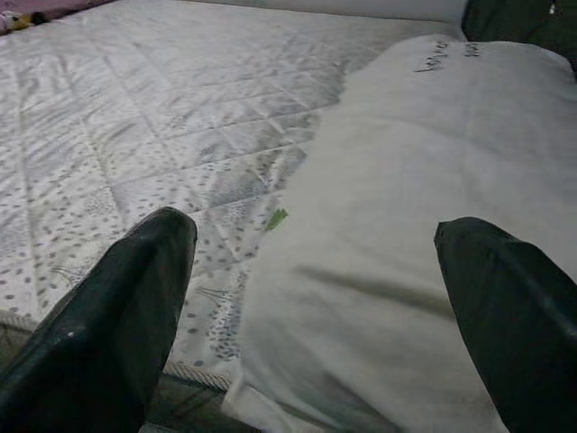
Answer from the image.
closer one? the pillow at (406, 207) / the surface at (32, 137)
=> pillow at (406, 207)
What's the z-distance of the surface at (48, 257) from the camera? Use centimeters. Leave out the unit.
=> 41.7
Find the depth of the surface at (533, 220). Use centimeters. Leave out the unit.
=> 23.6
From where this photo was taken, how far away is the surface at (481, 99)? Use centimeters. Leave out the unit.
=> 34.8
